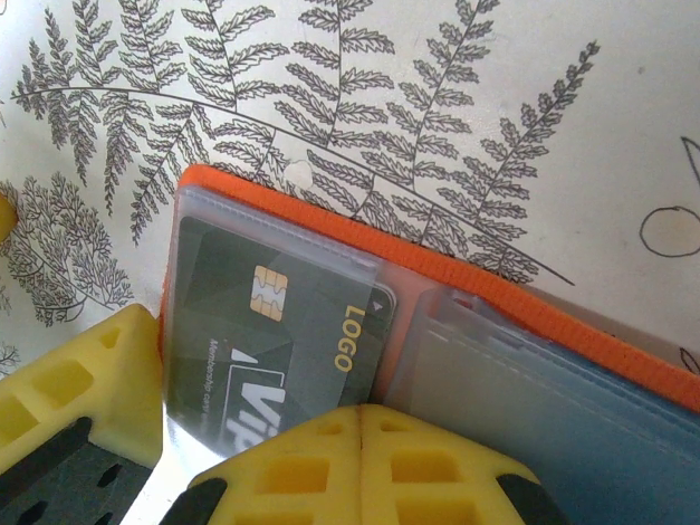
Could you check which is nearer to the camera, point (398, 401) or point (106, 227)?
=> Point (398, 401).
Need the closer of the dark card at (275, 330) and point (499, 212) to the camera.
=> Point (499, 212).
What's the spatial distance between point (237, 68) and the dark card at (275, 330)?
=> 5.8cm.
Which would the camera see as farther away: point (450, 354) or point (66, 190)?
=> Point (66, 190).
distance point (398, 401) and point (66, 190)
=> 11.9cm.
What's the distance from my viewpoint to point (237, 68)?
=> 9.5cm.
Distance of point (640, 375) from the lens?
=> 6.9cm.
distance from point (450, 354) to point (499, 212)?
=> 2.7cm.
